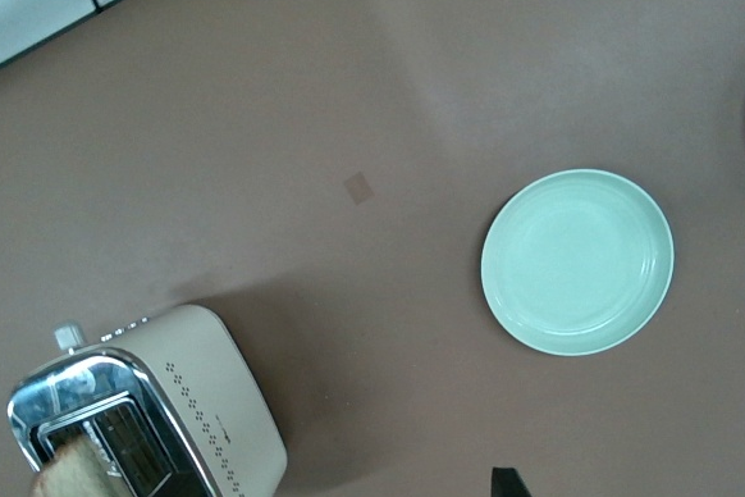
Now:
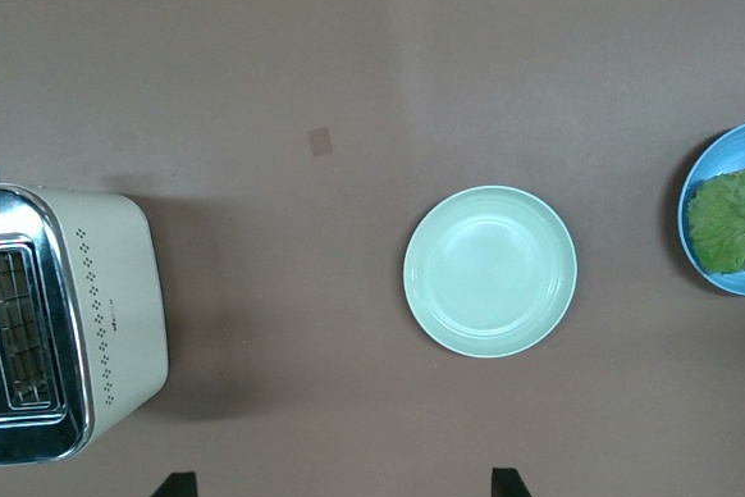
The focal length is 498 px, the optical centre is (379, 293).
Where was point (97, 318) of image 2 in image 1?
[211, 439]
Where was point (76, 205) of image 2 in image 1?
[156, 340]
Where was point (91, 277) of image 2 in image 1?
[193, 403]
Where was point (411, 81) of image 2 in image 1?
[430, 95]
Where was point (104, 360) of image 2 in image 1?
[229, 476]
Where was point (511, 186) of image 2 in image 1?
[570, 168]
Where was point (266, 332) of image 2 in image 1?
[366, 388]
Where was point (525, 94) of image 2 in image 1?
[555, 64]
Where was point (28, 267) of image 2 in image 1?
[137, 417]
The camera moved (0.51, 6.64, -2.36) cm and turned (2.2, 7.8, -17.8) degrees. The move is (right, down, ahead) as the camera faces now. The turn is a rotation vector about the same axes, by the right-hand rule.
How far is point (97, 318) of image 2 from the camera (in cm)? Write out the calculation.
Same point in image 1: (211, 439)
Lens distortion: small
Without the rotation = (211, 439) rotated by (-2.2, -7.8, 17.8) degrees = (87, 396)
Disparity in y = 396 - 318 = 78 px
Pixels from centre = 396 - 293 = 103 px
Depth = (focal length × move down - pixels from centre × move ahead) / disparity = (498 × 6.64 - 103 × (-2.36)) / 78 = (3306.72 - (-243.08)) / 78 = 3549.8 / 78 = 45.5 cm
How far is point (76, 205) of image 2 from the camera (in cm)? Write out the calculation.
Same point in image 1: (156, 340)
Lens distortion: small
Without the rotation = (156, 340) rotated by (-2.2, -7.8, 17.8) degrees = (62, 276)
Disparity in y = 276 - 205 = 71 px
Pixels from centre = 276 - 293 = -17 px
Depth = (focal length × move down - pixels from centre × move ahead) / disparity = (498 × 6.64 - (-17) × (-2.36)) / 71 = (3306.72 - 40.12) / 71 = 3266.6 / 71 = 46.0 cm
